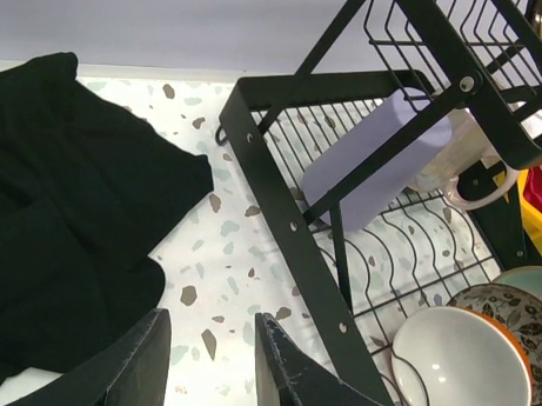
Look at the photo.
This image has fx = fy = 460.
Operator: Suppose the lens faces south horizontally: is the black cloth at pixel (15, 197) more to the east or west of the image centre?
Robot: east
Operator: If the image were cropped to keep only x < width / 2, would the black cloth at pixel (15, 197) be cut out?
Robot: no
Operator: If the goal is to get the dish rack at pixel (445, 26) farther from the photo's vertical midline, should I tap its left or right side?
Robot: left
